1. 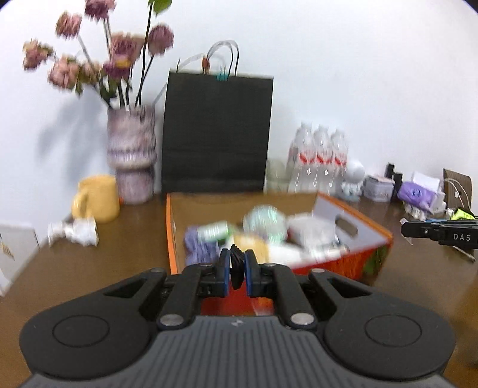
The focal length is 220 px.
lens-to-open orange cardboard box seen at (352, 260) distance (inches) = 10.3
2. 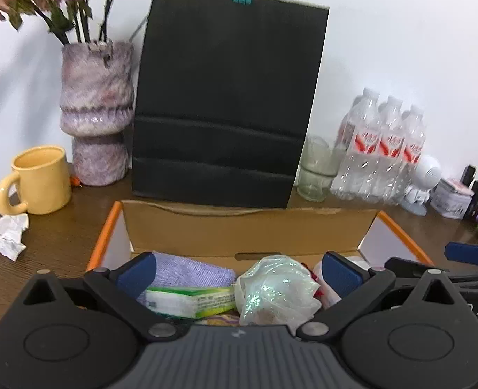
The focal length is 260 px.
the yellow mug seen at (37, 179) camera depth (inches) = 11.1
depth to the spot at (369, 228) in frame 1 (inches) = 13.5
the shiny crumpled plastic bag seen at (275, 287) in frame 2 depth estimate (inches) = 6.9
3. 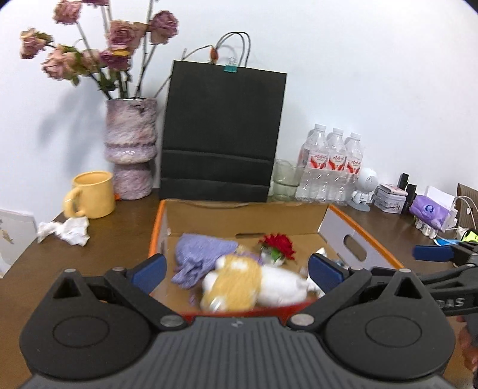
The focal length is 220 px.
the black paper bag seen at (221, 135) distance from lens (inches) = 18.4
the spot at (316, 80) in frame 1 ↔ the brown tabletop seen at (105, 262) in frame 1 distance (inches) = 28.6
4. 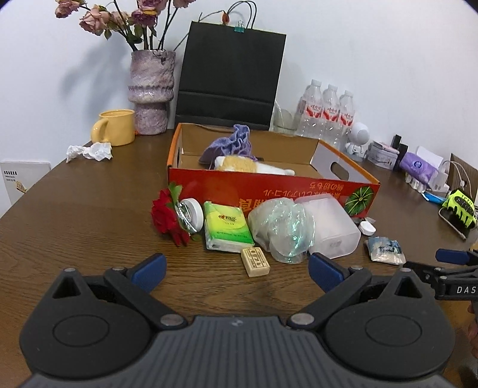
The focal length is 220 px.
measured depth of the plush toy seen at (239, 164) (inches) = 11.5
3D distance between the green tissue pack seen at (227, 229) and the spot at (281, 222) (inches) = 2.3
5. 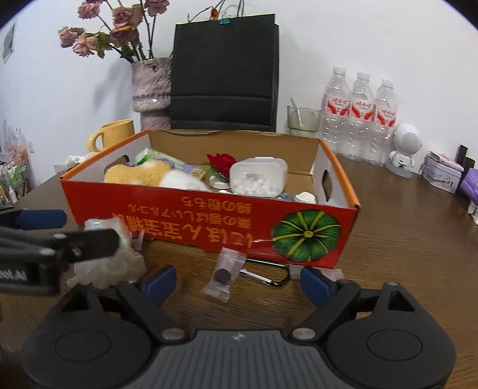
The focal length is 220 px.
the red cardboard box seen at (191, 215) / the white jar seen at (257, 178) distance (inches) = 4.0
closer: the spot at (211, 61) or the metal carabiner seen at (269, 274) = metal carabiner seen at (269, 274)
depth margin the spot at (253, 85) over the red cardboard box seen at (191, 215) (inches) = 8.7
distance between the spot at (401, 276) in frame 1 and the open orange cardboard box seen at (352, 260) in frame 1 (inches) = 6.3
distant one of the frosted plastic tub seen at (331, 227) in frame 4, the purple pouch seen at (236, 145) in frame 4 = purple pouch
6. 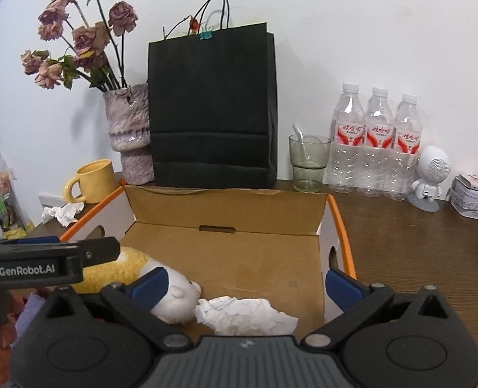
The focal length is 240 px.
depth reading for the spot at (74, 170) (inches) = 31.1
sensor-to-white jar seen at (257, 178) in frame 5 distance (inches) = 10.3
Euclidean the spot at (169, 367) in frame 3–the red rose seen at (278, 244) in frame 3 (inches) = 12.0
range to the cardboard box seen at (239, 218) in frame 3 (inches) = 15.9
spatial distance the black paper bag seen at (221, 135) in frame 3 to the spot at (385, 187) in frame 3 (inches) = 23.2
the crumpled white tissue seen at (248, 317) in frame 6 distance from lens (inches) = 7.7
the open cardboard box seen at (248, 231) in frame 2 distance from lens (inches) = 11.6
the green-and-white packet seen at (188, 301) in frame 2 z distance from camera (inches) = 6.6
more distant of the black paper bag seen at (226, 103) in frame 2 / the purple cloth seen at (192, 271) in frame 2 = black paper bag
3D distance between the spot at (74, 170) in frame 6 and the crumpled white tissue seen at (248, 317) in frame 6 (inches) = 35.7
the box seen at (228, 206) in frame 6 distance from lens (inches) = 13.9
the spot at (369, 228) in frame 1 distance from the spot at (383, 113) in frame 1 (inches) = 23.6
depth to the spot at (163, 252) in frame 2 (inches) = 11.5
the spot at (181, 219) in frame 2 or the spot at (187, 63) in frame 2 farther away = spot at (187, 63) in frame 2
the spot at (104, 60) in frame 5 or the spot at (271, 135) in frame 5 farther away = spot at (104, 60) in frame 5
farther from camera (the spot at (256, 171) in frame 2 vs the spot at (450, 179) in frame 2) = spot at (450, 179) in frame 2
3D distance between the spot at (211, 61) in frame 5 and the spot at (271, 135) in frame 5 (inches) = 9.8
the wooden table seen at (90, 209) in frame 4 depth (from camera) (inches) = 10.4
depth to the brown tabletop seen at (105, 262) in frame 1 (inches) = 11.8
